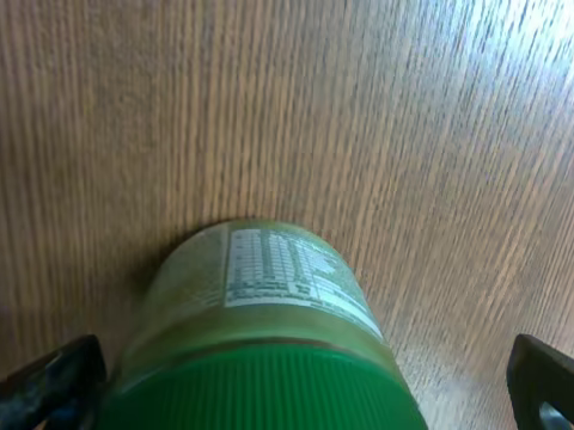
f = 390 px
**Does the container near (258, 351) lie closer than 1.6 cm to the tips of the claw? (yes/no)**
no

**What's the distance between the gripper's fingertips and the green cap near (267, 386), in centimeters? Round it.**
4 cm

